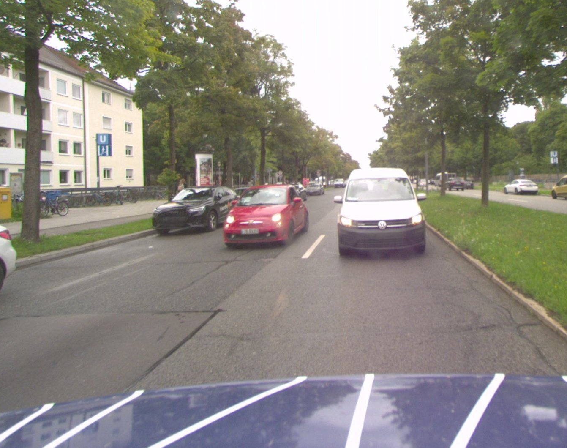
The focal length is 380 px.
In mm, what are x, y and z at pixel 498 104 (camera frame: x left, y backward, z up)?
(-7518, -11827, 4124)

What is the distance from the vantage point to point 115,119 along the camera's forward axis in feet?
164

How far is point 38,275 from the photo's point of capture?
930 cm

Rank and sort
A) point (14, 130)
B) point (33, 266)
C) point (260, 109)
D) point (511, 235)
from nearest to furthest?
point (511, 235) < point (33, 266) < point (260, 109) < point (14, 130)

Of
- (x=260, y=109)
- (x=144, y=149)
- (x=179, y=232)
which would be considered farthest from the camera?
(x=144, y=149)

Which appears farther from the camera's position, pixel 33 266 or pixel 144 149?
pixel 144 149

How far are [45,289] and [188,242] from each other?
186 inches

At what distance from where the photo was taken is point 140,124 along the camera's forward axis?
5488 cm

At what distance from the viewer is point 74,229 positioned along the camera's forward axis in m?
15.9

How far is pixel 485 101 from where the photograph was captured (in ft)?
39.9

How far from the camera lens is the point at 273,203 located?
12.2 metres

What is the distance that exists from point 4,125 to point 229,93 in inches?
974

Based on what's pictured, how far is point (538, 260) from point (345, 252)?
10.9ft

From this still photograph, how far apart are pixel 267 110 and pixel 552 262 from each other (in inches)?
874

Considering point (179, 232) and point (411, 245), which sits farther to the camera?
point (179, 232)

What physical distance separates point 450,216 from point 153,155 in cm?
5389

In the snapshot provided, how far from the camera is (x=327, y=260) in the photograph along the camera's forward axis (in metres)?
8.20

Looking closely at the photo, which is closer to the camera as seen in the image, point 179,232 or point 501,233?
point 501,233

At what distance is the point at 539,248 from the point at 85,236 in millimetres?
13104

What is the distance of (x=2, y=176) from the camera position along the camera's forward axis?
122 feet

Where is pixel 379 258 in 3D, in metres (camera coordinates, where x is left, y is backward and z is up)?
(-2.03, -7.82, -0.71)

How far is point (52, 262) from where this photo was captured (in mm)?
10423

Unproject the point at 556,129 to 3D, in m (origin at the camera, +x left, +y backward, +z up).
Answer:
(-54.12, -65.01, 18.38)
